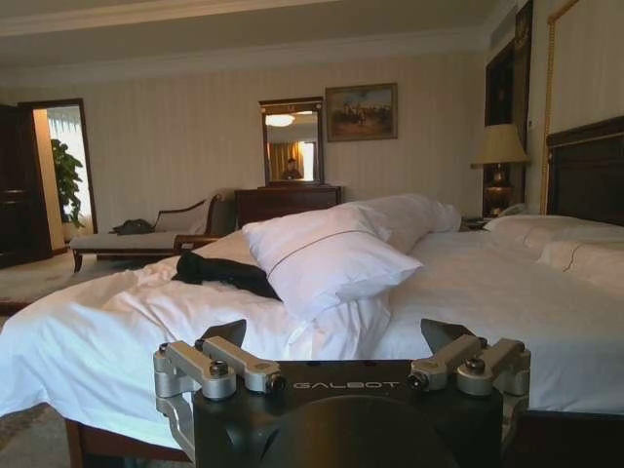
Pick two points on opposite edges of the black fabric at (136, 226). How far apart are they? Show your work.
True size ≈ 45.5 cm
Edges: (112, 228), (151, 225)
Apparent size = √((151 − 112)² + (228 − 225)²) = 39 px
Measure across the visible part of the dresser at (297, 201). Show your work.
True size ≈ 110.6 cm
Edges: (237, 209), (341, 196)
Apparent size = √((341 − 237)² + (209 − 196)²) = 105 px
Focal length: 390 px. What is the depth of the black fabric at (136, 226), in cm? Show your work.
Depth = focal length × true size ÷ apparent size = 390 × 45.5 ÷ 39 = 455.0 cm
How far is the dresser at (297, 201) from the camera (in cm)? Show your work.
Depth = focal length × true size ÷ apparent size = 390 × 110.6 ÷ 105 = 410.8 cm
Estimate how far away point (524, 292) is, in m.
1.147
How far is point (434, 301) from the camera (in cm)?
107.5
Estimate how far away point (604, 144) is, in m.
1.881
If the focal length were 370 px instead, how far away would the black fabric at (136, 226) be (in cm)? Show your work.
Depth = focal length × true size ÷ apparent size = 370 × 45.5 ÷ 39 = 431.7 cm
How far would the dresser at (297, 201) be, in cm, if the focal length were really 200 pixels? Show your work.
Depth = focal length × true size ÷ apparent size = 200 × 110.6 ÷ 105 = 210.7 cm
